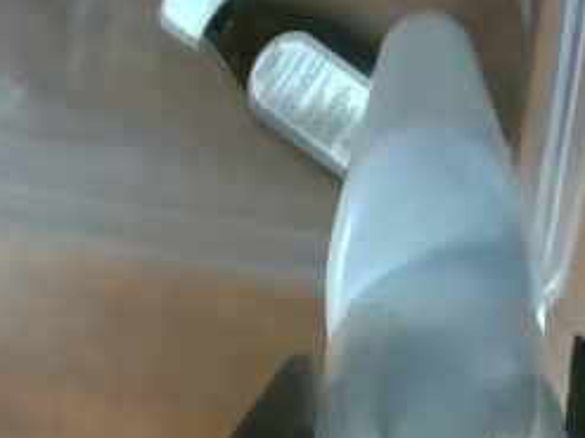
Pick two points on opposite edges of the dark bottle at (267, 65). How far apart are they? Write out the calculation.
Real size: about 4.1 cm
Endpoints: (246, 94), (306, 12)
Apparent size = sqrt((306 - 246)^2 + (94 - 12)^2) = 102 px
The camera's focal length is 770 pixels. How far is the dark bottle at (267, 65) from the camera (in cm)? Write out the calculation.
Depth = focal length * real size / apparent size = 770 * 4.1 / 102 = 31.0 cm
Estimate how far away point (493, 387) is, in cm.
8.4
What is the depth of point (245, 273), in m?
0.356
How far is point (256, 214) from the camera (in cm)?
35.2
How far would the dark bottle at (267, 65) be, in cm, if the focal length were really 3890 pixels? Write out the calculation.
Depth = focal length * real size / apparent size = 3890 * 4.1 / 102 = 156.4 cm
